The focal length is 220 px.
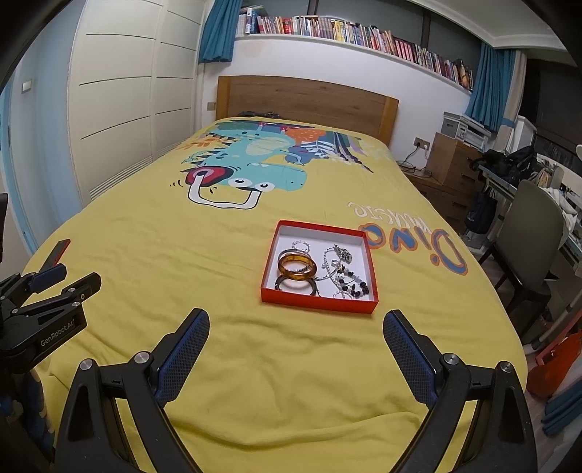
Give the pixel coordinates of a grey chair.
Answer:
[527, 240]

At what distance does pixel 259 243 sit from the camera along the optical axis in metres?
0.50

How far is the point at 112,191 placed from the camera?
0.66m

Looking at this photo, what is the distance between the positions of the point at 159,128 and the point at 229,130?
577 millimetres

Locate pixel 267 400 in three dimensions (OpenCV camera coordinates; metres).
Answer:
(-0.038, 0.200, 0.245)

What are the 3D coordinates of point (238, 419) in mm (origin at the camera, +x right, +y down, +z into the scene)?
(-74, 217, 216)

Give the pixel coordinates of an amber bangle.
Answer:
(297, 268)

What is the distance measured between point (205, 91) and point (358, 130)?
4.825 feet

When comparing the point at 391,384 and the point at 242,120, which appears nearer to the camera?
the point at 391,384

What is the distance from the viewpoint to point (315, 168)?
969 millimetres

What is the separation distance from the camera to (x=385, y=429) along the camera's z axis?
0.20 m

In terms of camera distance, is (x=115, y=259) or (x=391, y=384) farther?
(x=115, y=259)

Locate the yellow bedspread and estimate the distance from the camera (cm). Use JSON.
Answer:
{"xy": [226, 255], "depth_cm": 45.5}

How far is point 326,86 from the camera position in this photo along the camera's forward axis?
4.873 ft

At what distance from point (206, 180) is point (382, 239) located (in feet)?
2.01

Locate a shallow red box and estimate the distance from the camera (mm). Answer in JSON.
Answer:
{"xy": [313, 303], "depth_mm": 366}

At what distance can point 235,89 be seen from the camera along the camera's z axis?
1.54m

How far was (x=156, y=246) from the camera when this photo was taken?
1.468ft

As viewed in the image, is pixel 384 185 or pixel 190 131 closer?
pixel 384 185

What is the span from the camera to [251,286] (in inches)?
15.80

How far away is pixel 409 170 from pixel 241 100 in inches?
62.61
